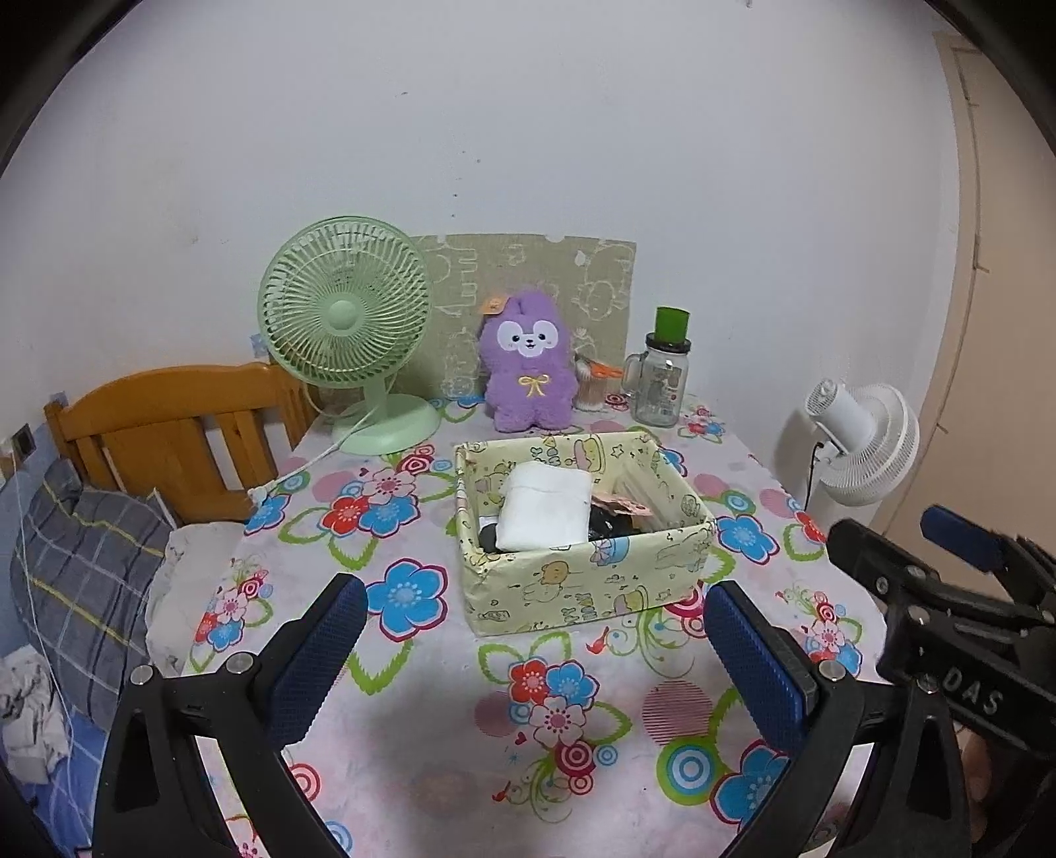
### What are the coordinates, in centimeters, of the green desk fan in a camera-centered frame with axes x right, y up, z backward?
[-20.6, 17.3, -38.3]

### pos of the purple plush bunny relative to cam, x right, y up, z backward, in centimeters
[-0.9, 17.1, -57.6]

